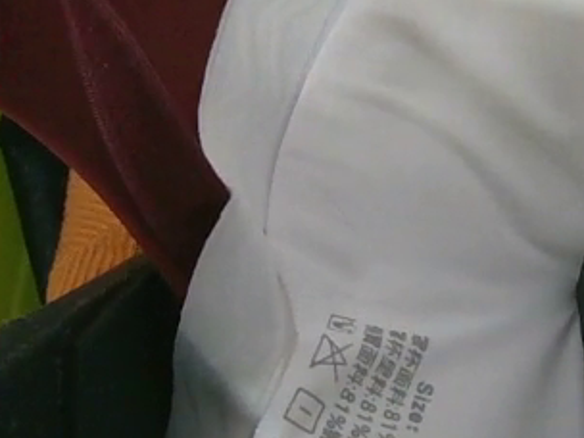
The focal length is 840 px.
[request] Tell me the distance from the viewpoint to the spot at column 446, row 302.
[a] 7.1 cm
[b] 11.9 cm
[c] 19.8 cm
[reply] b
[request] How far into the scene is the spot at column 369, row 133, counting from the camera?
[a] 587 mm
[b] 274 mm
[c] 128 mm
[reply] c
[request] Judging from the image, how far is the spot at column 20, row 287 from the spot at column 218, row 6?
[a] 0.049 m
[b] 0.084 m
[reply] b
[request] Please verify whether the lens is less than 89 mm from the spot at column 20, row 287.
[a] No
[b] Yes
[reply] a
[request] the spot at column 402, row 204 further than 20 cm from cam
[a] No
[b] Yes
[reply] a
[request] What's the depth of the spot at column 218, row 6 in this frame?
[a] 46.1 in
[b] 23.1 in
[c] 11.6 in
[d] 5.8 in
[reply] d
